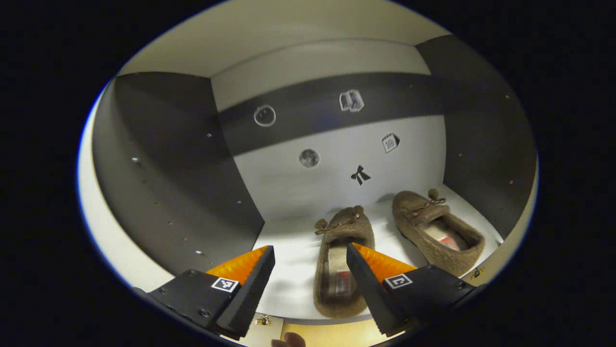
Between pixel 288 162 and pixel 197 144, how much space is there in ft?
0.56

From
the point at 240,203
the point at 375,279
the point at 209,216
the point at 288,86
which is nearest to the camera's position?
the point at 375,279

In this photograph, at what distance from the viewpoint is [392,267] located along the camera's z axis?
0.264ft

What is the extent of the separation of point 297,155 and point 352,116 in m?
0.13

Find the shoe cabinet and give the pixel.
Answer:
(168,193)

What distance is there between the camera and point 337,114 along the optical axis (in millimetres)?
248

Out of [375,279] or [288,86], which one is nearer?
[375,279]

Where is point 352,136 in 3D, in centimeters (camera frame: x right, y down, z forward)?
(8.1, -8.1, 26.2)

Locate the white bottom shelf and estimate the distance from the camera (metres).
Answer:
(293, 255), 0.249 metres

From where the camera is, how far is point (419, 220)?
0.16m

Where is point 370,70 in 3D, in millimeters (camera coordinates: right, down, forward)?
(116, -223, 204)

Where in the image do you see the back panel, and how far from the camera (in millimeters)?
(337, 159), 282 millimeters

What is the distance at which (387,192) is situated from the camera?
1.007 feet

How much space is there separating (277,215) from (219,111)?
0.29 metres

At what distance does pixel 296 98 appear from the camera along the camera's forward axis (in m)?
0.24

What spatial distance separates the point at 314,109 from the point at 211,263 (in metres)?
0.33

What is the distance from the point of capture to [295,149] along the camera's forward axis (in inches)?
10.94

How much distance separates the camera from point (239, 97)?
23.8 cm

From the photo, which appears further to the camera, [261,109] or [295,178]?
[295,178]

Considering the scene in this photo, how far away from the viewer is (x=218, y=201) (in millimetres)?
226
